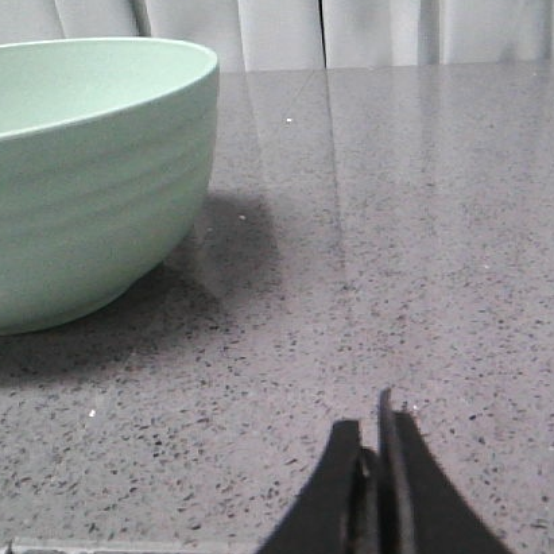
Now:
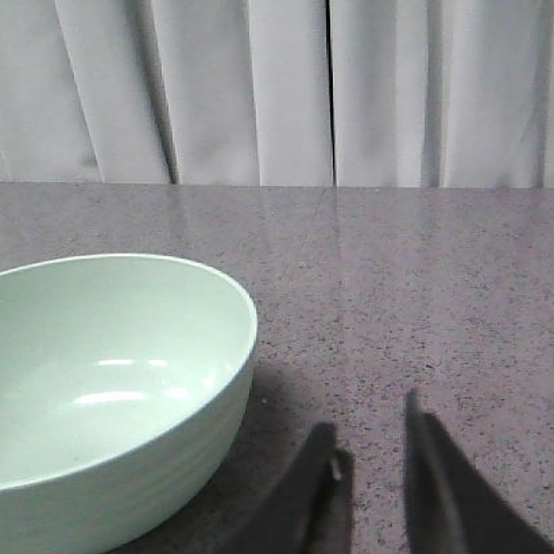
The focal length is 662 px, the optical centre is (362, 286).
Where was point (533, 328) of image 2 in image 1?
[546, 152]
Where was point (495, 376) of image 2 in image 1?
[505, 189]
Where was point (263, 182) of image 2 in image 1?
[248, 66]
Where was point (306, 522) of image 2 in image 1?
on the gripper
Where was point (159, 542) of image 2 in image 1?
[114, 324]
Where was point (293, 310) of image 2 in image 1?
[277, 153]
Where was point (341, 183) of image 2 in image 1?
[332, 65]
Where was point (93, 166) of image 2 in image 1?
hidden
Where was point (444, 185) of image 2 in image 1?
[443, 61]
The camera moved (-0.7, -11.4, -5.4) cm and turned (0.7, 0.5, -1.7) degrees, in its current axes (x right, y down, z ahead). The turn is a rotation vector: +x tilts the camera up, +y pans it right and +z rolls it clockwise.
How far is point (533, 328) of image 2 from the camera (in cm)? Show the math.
Same point in image 1: (546, 152)
Lens distortion: small
Corrected for the turn = (546, 152) rotated by (-0.7, -0.5, 1.7) degrees = (543, 166)
Disparity in y = 166 - 328 = -162 px
Pixels from centre = 166 - 286 = -120 px
Depth = (focal length * move down - pixels from centre * move ahead) / disparity = (662 * (-11.4) - (-120) * (-5.4)) / (-162) = (-7546.8 - 648) / (-162) = -8194.8 / (-162) = 50.6 cm
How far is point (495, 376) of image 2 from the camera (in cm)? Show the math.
Same point in image 1: (505, 189)
Lens distortion: small
Corrected for the turn = (505, 189) rotated by (-0.7, -0.5, 1.7) degrees = (501, 202)
Disparity in y = 202 - 376 = -174 px
Pixels from centre = 202 - 286 = -84 px
Depth = (focal length * move down - pixels from centre * move ahead) / disparity = (662 * (-11.4) - (-84) * (-5.4)) / (-174) = (-7546.8 - 453.6) / (-174) = -8000.4 / (-174) = 46.0 cm
